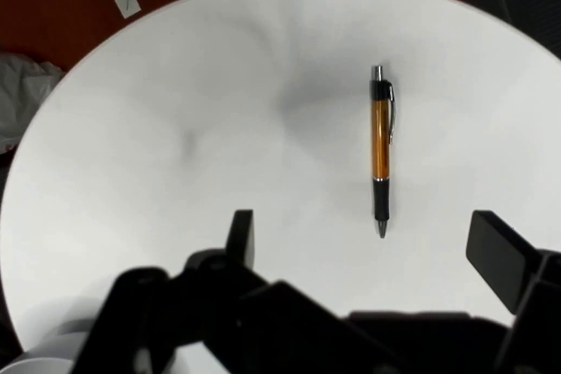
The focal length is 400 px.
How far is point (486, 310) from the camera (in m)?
0.359
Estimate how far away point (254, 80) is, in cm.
31.3
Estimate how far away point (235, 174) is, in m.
0.330
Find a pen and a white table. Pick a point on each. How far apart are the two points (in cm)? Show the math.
Pen: at (381, 140), depth: about 32.4 cm
White table: at (118, 168), depth: about 33.8 cm
Difference across the image: about 22.0 cm
Depth difference = 33.8 - 32.4 = 1.4 cm
Distance = sqrt(difference across the image^2 + depth difference^2) = sqrt(22.0^2 + 1.4^2) = 22.0 cm
